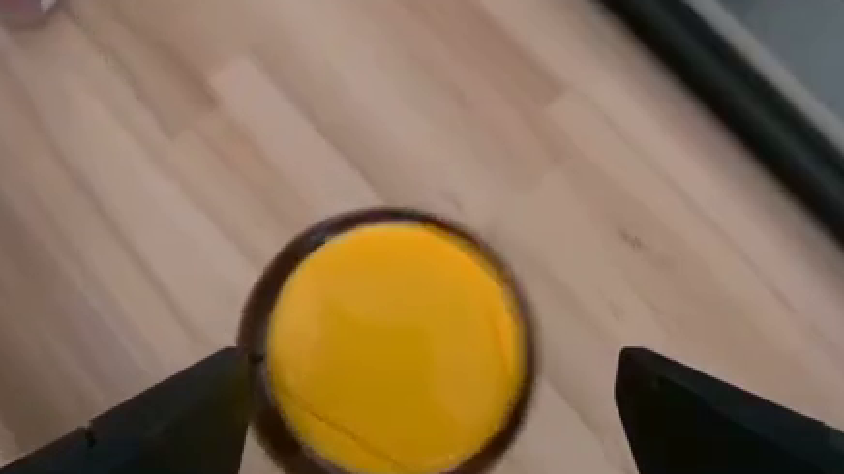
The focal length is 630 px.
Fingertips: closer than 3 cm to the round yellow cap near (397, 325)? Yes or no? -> yes
